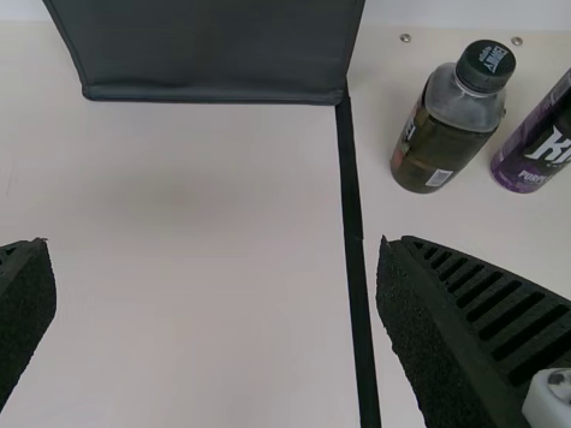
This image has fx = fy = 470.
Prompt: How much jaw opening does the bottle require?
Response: Best guess: 66 millimetres.

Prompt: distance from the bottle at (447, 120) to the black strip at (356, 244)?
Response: They're about 146 millimetres apart.

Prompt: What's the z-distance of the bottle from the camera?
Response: 388 millimetres or so.

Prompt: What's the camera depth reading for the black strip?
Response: About 470 millimetres.

